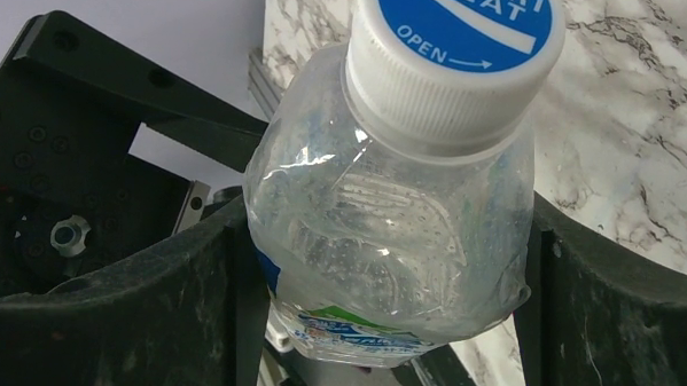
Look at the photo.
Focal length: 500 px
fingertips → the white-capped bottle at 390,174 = 0.060 meters
